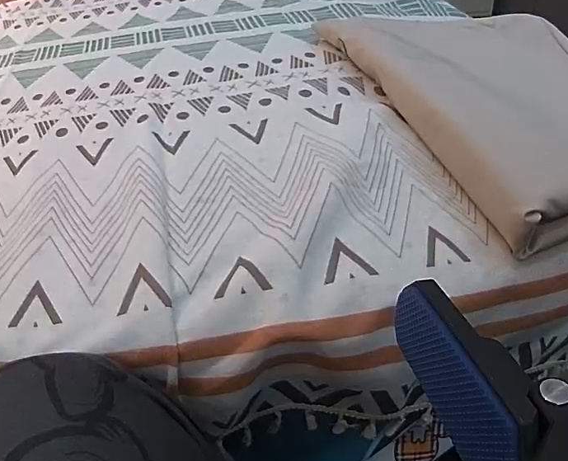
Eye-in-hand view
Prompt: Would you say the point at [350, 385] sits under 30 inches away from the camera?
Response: Yes

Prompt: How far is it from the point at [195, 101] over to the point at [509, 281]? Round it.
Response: 14 inches

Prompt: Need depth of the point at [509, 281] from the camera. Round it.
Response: 14 inches

